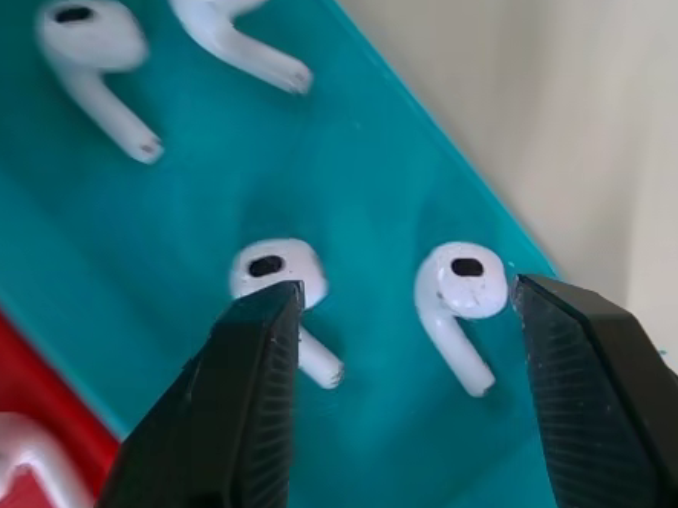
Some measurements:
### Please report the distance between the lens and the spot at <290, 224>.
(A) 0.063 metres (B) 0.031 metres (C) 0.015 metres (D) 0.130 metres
D

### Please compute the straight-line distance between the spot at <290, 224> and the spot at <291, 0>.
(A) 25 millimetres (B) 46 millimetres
B

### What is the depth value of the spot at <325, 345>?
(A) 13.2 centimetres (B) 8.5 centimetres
A

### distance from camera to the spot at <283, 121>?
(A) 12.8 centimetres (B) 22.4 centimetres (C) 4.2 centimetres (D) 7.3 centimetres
A

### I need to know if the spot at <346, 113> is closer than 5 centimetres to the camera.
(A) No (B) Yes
A

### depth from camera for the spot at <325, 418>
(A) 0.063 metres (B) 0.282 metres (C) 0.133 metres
C

